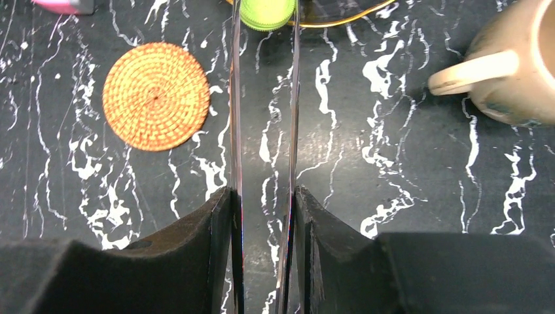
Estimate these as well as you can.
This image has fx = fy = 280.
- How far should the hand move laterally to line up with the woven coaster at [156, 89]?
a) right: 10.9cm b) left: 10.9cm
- b
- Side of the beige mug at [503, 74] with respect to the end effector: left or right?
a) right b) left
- a
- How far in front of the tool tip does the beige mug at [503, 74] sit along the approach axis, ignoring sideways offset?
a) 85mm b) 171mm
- a
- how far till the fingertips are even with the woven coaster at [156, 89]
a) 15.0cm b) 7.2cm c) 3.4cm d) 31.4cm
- a
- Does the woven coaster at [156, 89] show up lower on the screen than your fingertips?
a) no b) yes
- a
